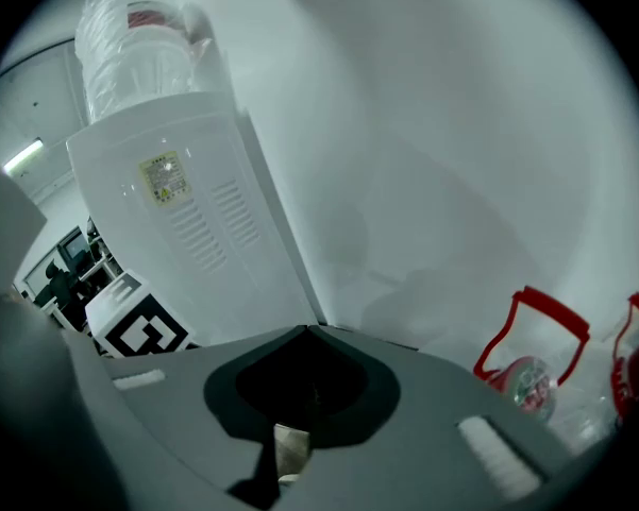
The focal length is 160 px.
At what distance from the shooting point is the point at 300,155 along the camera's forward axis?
0.240 metres

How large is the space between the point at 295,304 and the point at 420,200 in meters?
0.368

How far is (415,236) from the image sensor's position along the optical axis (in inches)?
9.18

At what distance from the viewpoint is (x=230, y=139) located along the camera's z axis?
8.37 inches

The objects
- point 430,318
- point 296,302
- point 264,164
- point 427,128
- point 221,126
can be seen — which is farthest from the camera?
point 296,302

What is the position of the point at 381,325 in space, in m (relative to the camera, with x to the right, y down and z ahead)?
(0.175, 0.199, 0.422)

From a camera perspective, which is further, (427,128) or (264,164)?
(264,164)

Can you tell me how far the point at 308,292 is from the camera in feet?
1.512

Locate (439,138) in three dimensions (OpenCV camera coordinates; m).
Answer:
(0.144, -0.136, 0.137)

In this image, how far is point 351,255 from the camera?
324 millimetres

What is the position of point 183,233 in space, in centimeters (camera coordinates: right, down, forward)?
(-20.2, -3.2, 19.2)

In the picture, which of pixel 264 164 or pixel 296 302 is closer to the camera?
pixel 264 164

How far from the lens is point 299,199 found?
0.985 feet

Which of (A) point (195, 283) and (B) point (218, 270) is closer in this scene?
(A) point (195, 283)

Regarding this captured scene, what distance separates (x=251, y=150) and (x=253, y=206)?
0.355 ft

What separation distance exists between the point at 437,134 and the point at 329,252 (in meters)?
0.279

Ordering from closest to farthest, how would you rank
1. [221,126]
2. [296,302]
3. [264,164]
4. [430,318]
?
[221,126]
[264,164]
[430,318]
[296,302]

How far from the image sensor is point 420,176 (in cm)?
17.8

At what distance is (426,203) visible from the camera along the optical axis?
0.195 m

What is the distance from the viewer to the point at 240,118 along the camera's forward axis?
0.218 metres

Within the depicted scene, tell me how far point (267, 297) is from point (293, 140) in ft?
1.041

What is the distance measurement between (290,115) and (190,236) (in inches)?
9.67

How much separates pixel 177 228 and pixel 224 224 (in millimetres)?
77
